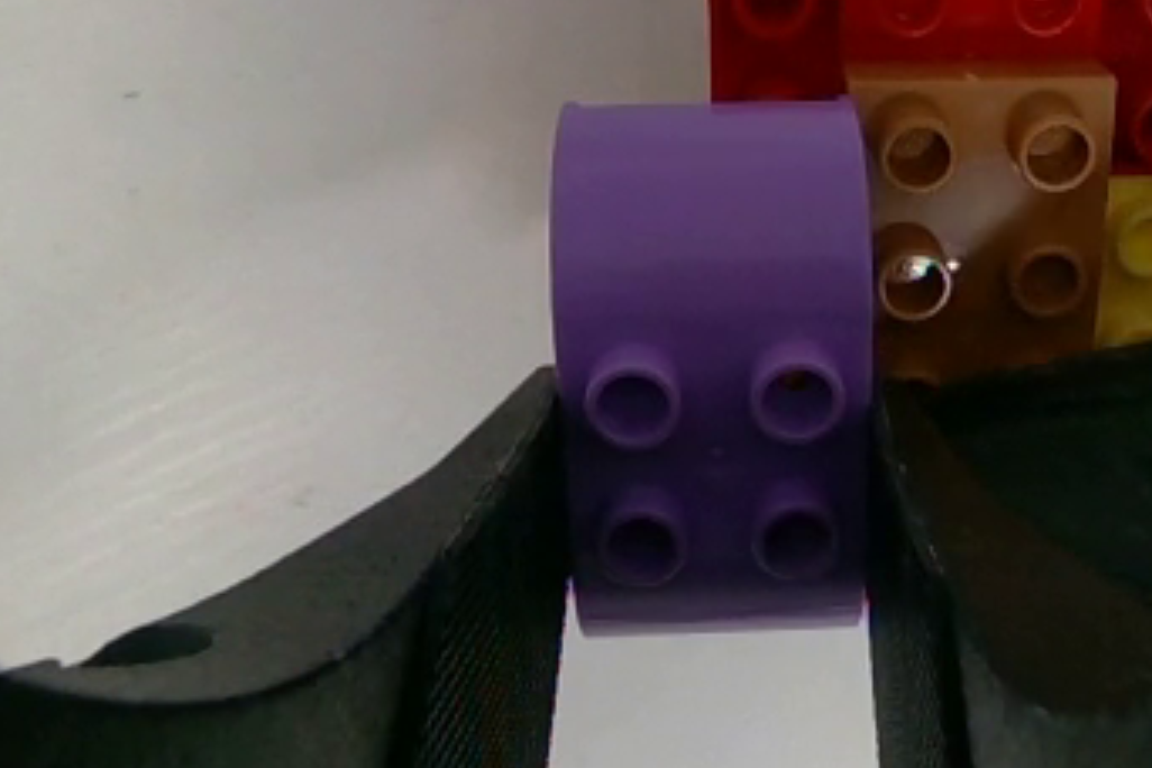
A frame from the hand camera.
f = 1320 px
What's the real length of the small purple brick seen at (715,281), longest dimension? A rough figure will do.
5 centimeters
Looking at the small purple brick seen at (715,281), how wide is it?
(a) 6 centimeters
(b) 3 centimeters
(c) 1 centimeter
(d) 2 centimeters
b
